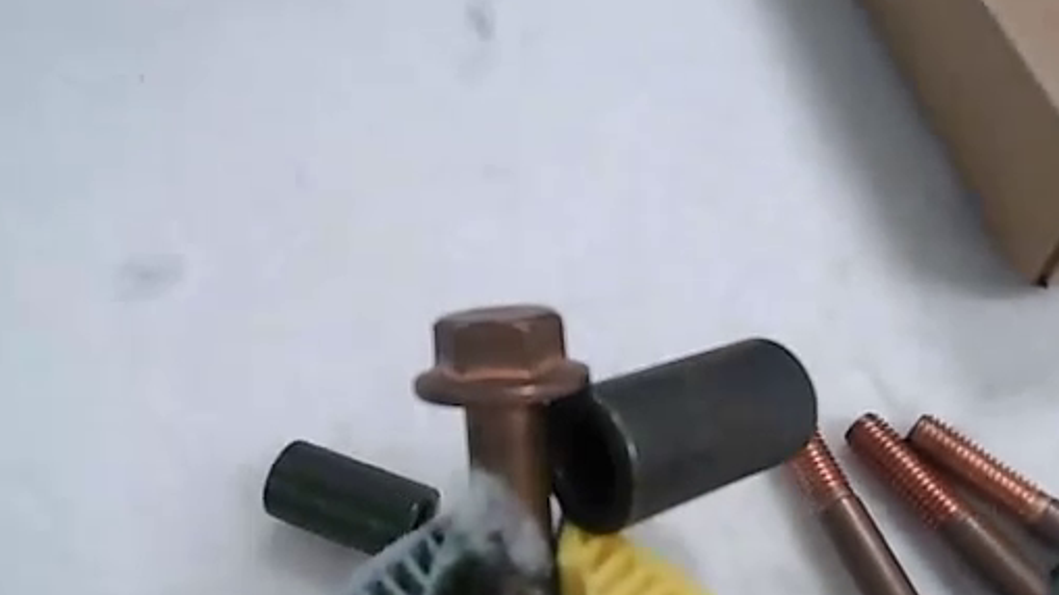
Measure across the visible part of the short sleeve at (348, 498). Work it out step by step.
Real span ≈ 1.8 cm
Edge pixels: (333, 542), (362, 462)
Span in pixels = √((362 - 333)² + (542 - 462)²) = 85 px
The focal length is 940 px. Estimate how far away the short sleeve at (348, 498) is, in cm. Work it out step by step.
Distance from the camera = focal length × real span / span in pixels = 940 × 1.8 / 85 = 19.9 cm
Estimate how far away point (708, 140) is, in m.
0.26
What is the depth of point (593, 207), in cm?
25.5
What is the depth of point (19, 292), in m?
0.26
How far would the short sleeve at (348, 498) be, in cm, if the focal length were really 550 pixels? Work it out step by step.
Distance from the camera = focal length × real span / span in pixels = 550 × 1.8 / 85 = 11.6 cm
